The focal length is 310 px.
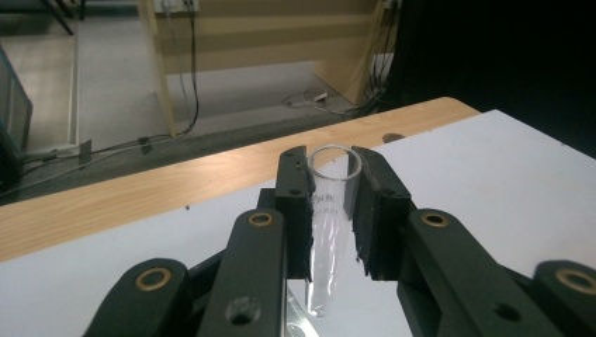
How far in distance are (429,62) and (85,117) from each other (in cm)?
179.9

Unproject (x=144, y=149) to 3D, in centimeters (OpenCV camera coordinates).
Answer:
(-73.1, -8.7, 145.6)

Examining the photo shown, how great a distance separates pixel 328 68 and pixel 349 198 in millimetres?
2197

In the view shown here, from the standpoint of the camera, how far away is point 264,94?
2.005m

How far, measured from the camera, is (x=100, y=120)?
5.392ft

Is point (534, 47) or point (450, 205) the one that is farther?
point (534, 47)

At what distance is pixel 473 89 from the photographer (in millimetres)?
1275

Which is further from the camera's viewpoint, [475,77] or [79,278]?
[475,77]

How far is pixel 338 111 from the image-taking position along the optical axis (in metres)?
1.924

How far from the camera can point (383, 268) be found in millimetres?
85

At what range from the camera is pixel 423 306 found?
0.070m

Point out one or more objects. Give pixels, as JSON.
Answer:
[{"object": "clear uncapped tube", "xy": [328, 211]}]

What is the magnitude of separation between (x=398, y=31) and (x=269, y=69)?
1.160 m

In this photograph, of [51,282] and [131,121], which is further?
[131,121]

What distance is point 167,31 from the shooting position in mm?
1269

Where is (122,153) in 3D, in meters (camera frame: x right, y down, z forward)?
(-0.812, -0.065, 1.418)

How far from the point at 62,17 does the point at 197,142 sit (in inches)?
88.78

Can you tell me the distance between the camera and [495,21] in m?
1.134
